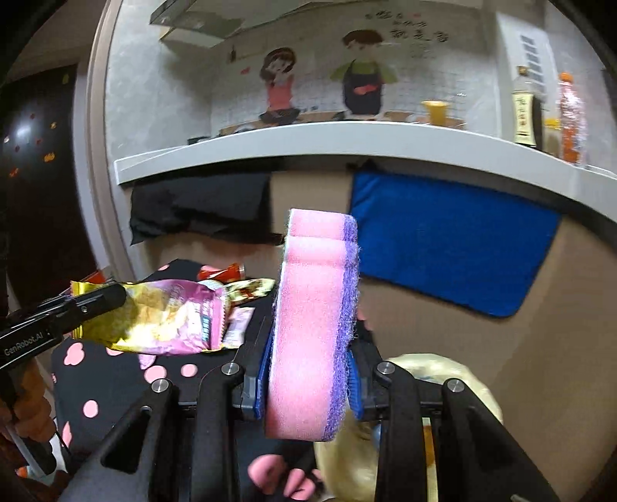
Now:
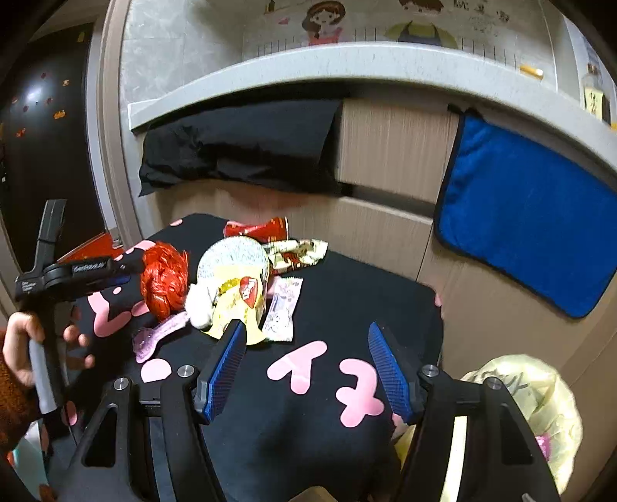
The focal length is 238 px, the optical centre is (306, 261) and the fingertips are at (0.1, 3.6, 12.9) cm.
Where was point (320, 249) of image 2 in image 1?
[268, 285]
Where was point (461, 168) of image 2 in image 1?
[356, 214]
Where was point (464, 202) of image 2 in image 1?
[364, 240]
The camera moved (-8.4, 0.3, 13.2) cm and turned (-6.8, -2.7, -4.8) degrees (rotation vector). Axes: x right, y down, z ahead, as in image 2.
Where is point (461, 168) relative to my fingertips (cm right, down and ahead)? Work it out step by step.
Match in image 1: (356, 214)
Lens distortion: too large to triangulate
Depth by eye ≈ 23.5 cm
Right of the camera ≈ 19.3 cm
Down from the camera ≈ -11.7 cm
From the fingertips = (right, down, depth) − fingertips = (19.3, -11.7, 23.5) − (0.1, 3.6, 12.9) = (19.2, -15.3, 10.6) cm
Between the fingers? no
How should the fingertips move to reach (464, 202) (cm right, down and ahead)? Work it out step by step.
Match in image 1: (364, 240)
Lens distortion: too large to triangulate
Depth by eye ≈ 25.3 cm
Right of the camera ≈ 20.6 cm
Down from the camera ≈ -7.8 cm
From the fingertips = (right, down, depth) − fingertips = (20.6, -7.8, 25.3) − (0.1, 3.6, 12.9) = (20.5, -11.4, 12.4) cm
Between the fingers? no
